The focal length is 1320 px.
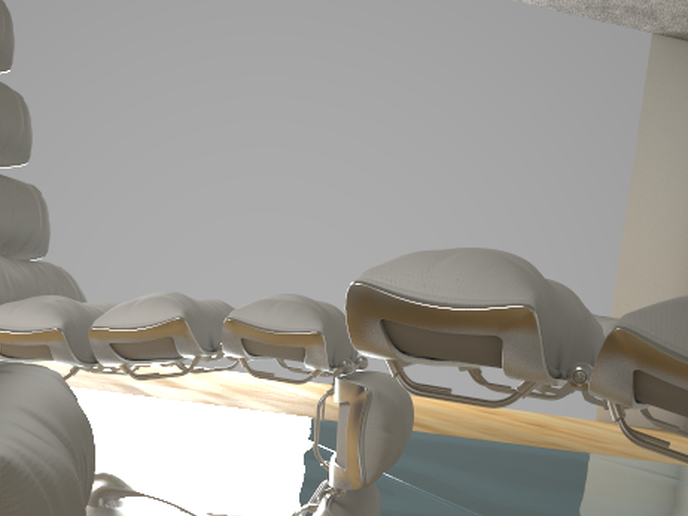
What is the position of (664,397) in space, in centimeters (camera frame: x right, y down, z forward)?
(20, 9, 84)

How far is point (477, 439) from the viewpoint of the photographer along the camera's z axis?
5.16 metres

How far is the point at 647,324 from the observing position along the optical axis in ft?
2.66

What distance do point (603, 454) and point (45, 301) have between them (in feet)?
13.5

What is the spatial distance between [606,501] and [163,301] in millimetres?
2250

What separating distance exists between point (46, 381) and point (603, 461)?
4.30 metres

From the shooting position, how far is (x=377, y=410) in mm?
1565

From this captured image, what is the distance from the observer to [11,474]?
52 centimetres

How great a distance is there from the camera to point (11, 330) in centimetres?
160

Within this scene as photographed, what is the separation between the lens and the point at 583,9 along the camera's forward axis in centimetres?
811

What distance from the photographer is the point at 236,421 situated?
4284 millimetres

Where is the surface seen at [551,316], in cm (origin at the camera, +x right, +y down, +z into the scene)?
(14, 4, 90)

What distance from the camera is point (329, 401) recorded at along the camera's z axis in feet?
20.0

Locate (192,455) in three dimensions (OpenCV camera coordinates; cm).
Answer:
(-36, 48, 315)

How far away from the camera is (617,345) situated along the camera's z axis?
809 mm
